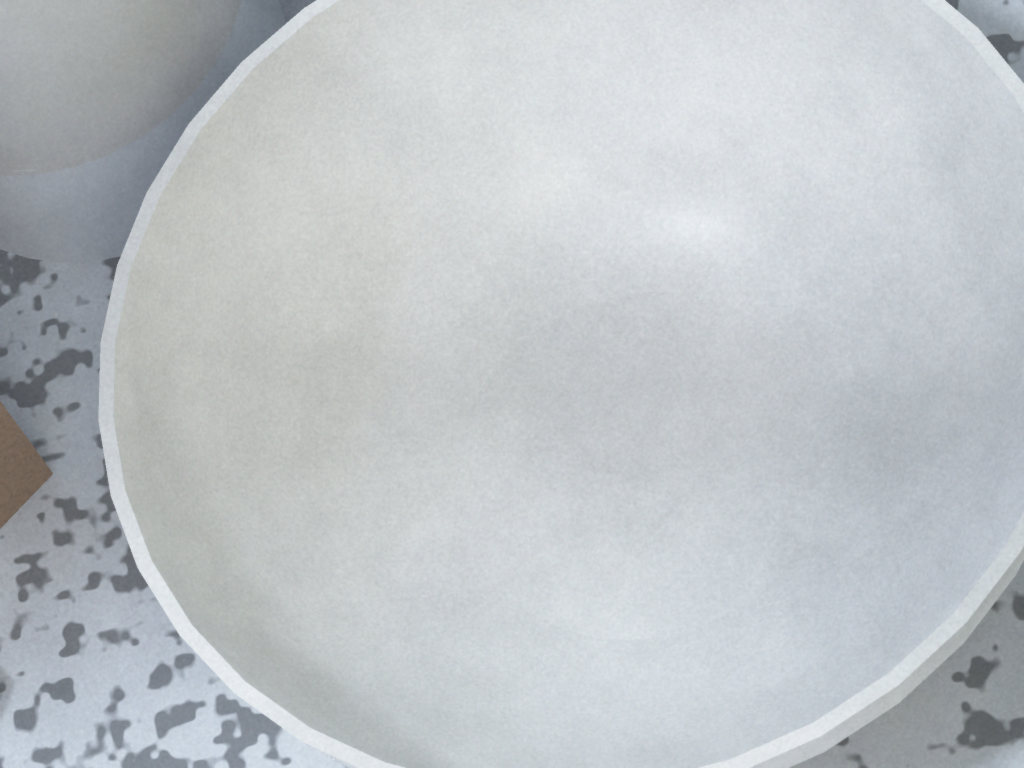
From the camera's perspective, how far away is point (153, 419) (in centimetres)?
81.1

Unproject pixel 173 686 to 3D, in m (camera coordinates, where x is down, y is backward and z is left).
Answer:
(0.062, -0.841, 0.070)

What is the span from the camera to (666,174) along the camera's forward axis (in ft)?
2.80

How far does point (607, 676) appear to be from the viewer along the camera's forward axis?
81.6 centimetres

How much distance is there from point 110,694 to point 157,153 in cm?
11.4

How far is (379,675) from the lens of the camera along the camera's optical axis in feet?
2.66

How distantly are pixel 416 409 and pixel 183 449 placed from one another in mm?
57

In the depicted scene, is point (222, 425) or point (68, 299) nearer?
point (222, 425)

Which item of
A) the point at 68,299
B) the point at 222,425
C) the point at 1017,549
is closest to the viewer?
the point at 1017,549

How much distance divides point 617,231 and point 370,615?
100 mm

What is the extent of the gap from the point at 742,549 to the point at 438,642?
64 mm

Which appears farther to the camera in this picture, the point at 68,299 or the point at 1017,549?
the point at 68,299

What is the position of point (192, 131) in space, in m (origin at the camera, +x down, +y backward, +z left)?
(-0.051, -0.819, 0.064)

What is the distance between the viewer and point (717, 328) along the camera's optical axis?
2.778 feet

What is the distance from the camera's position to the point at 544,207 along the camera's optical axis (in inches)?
33.81

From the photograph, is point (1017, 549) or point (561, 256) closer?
point (1017, 549)

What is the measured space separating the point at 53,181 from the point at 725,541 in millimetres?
161

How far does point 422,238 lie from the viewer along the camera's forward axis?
85.6cm

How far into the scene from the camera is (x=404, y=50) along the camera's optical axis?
84.2cm

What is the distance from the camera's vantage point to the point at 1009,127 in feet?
2.61

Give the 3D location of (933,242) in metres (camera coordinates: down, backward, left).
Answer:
(-0.029, -0.825, -0.085)

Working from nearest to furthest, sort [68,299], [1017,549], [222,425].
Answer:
[1017,549] < [222,425] < [68,299]

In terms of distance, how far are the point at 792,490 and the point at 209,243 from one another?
0.13 meters
